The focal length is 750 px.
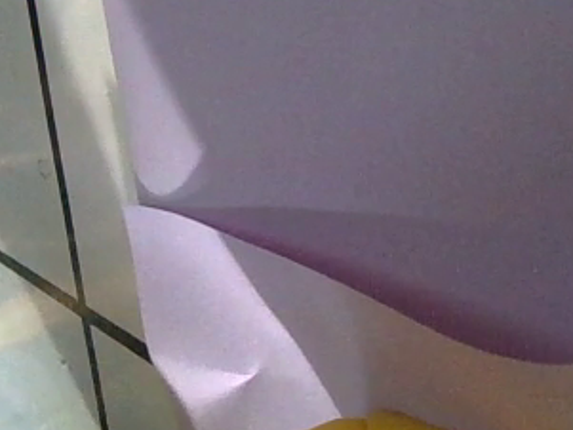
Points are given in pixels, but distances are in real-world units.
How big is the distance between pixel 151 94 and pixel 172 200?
17 millimetres

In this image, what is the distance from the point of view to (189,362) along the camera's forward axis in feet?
0.413

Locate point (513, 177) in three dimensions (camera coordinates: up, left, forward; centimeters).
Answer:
(0.3, -2.1, 6.9)

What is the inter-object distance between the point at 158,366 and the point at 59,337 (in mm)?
56

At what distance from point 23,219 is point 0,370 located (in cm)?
7.3

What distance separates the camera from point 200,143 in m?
0.109

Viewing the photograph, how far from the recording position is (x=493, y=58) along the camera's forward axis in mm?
67

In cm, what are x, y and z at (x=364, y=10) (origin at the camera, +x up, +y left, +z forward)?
(2.1, -0.8, 7.8)

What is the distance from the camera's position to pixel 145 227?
12.5 cm

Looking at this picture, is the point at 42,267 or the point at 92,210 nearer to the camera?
the point at 92,210

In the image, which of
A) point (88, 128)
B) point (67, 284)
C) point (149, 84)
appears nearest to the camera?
point (149, 84)

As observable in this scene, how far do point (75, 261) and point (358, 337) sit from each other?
0.290 feet

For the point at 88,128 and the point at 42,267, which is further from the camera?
the point at 42,267

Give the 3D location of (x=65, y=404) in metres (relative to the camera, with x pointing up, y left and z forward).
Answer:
(-0.046, 0.054, 0.192)

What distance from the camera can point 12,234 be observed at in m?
0.190

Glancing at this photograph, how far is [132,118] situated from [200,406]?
4.8 centimetres

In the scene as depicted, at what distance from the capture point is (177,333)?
12.7 centimetres

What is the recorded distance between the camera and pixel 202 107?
0.348 ft

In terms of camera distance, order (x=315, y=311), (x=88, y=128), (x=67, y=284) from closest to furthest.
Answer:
(x=315, y=311), (x=88, y=128), (x=67, y=284)

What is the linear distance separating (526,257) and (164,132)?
64 mm

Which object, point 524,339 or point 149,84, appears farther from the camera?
point 149,84

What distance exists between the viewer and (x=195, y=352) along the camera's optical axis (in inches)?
4.88

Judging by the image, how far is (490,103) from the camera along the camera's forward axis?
6.8 centimetres
